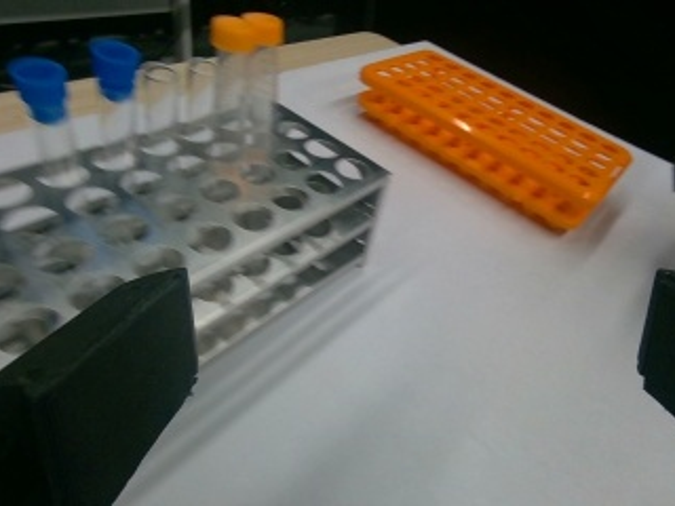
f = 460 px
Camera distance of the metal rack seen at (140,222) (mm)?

Close to 198 mm.

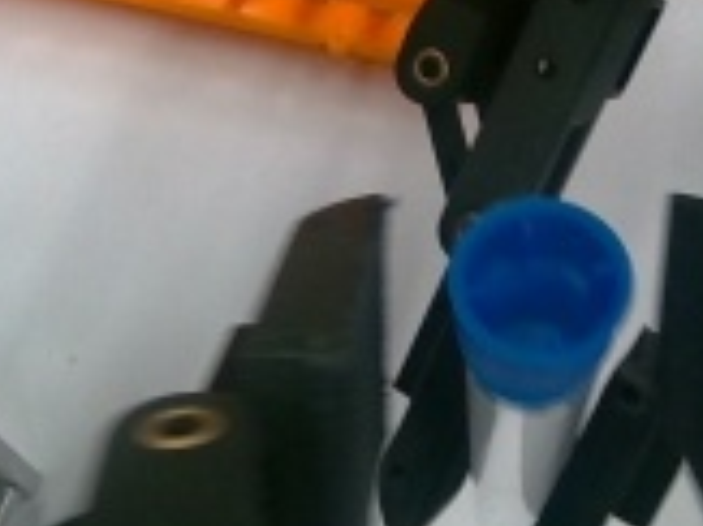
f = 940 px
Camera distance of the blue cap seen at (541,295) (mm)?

Close to 86 mm.

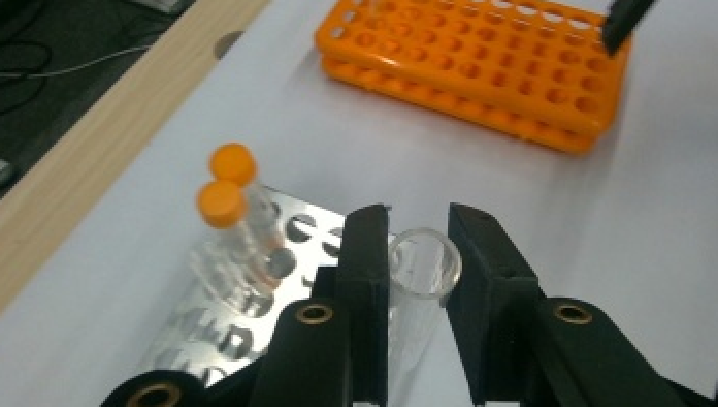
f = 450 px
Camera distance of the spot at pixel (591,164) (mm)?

Close to 355 mm.

